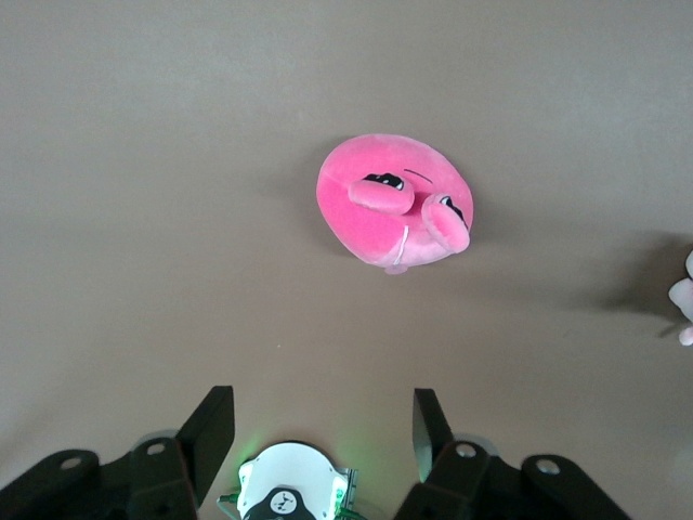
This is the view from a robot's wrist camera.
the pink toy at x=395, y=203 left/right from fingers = 5 cm to the right
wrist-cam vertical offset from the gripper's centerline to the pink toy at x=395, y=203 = 10 cm up
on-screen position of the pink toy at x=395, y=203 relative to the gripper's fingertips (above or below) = above
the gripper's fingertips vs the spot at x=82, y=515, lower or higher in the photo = higher
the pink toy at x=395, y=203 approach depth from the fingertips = 22 cm
